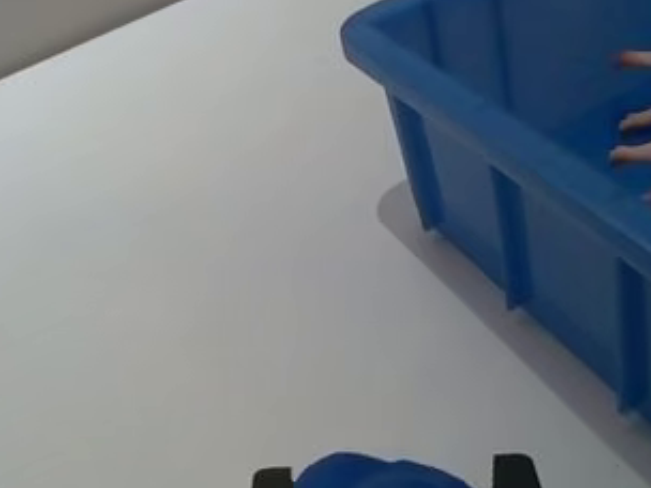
Camera-wise, the spot at pixel 208,454 or the spot at pixel 140,223, which is closer?
the spot at pixel 208,454

From the spot at pixel 476,373, how far is the spot at pixel 208,454?
7.2 cm

The spot at pixel 579,439 nearer to the lens than the spot at pixel 309,75? Answer yes or no.
yes

If I'm looking through this camera, how far away is the spot at pixel 476,373?
22.1 cm

Depth estimate for the spot at pixel 585,439, please.
19.8 cm

Depth estimate for the spot at pixel 467,262, please.
25.3 cm

Compute the norm of the vector from the spot at pixel 309,75 to the spot at pixel 585,439.
21.3 cm

